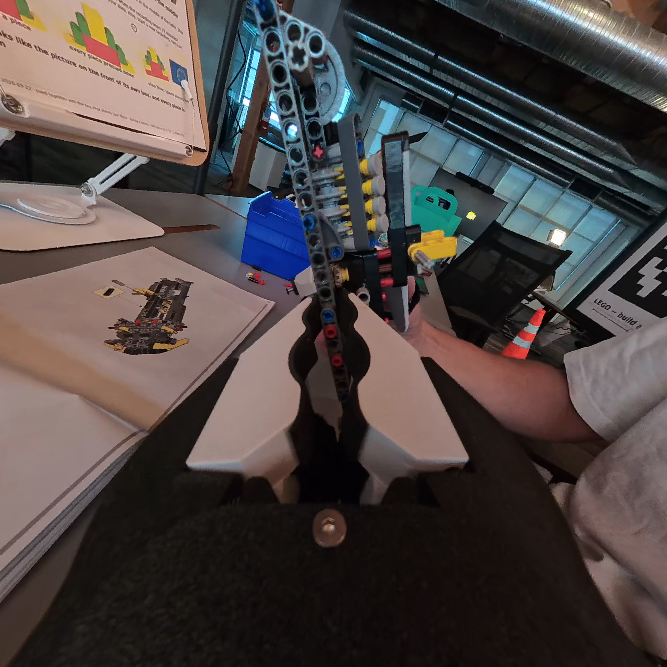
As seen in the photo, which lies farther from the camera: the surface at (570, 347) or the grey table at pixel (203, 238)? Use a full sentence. Of the surface at (570, 347) and the grey table at pixel (203, 238), the more remote from the camera is the surface at (570, 347).
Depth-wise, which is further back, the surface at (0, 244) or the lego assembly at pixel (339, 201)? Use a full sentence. Seen from the camera, of the surface at (0, 244) and the lego assembly at pixel (339, 201) the further one is the surface at (0, 244).
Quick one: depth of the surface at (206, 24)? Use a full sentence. Along the camera's viewing axis, the surface at (206, 24) is 3.980 m out.
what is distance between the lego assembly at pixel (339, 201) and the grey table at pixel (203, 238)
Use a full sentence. The real-world distance between the lego assembly at pixel (339, 201) and the grey table at pixel (203, 238) is approximately 0.471 m.
